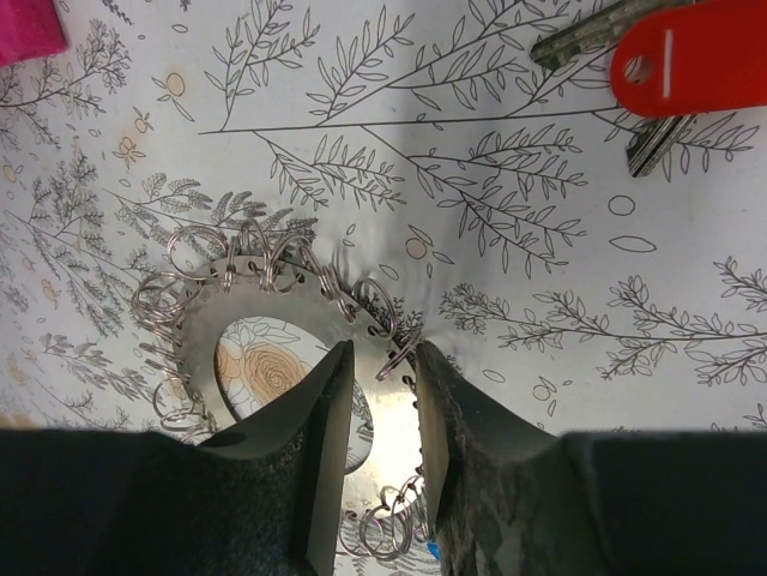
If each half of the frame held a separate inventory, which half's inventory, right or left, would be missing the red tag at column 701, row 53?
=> left
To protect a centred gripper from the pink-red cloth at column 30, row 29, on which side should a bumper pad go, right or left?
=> left
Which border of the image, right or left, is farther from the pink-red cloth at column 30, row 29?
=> right
